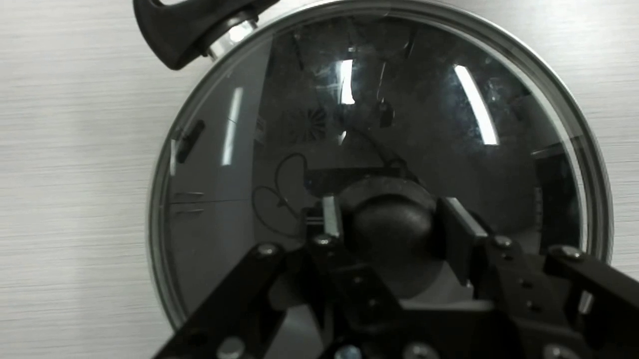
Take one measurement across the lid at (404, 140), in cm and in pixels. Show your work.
Physical size ≈ 22.8 cm
Endpoints: (154, 179), (580, 114)
Apparent size = √((580 - 154)² + (179 - 114)²) = 431 px
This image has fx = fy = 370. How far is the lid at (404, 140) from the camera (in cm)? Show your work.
Depth = focal length × physical size / apparent size = 370 × 22.8 / 431 = 19.6 cm
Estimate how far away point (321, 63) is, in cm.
19.0
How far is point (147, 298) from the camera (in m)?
0.322
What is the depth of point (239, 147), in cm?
19.6
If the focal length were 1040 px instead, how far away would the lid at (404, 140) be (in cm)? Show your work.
Depth = focal length × physical size / apparent size = 1040 × 22.8 / 431 = 55.0 cm
